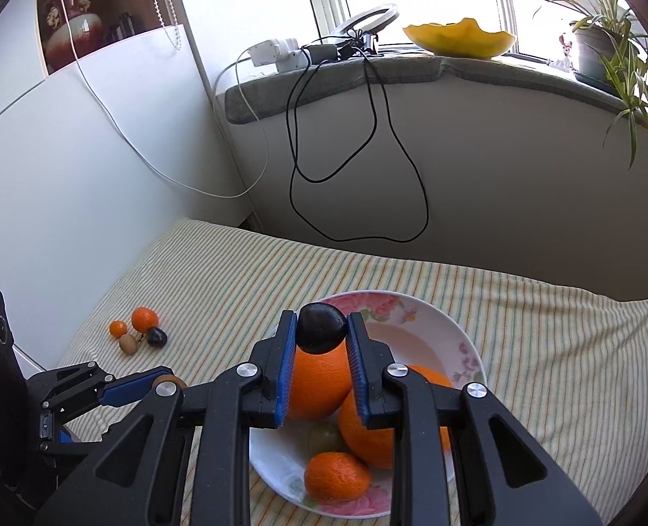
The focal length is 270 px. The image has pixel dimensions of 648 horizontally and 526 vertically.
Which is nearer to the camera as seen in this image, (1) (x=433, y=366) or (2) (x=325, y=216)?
(1) (x=433, y=366)

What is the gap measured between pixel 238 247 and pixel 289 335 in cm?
27.5

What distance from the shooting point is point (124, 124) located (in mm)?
313

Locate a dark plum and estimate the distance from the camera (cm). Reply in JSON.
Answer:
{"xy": [322, 328], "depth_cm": 11.3}

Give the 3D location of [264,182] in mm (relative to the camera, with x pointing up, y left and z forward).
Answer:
(177, 131, 554)

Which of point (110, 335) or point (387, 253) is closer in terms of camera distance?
point (110, 335)

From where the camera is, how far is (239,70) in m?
0.455

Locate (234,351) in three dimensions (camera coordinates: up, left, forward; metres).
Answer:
(-0.088, 0.087, 0.239)

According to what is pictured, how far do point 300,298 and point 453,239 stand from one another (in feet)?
1.048

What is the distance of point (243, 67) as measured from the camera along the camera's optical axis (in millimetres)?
456

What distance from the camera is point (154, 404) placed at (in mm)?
56

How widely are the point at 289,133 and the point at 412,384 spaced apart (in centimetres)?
41.5

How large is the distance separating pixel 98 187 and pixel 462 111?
1.874ft

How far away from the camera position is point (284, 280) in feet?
0.953

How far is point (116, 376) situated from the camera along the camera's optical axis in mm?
230

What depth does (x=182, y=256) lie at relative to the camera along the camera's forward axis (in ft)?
1.217

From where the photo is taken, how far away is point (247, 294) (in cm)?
28.5

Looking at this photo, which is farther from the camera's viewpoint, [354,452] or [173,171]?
[173,171]
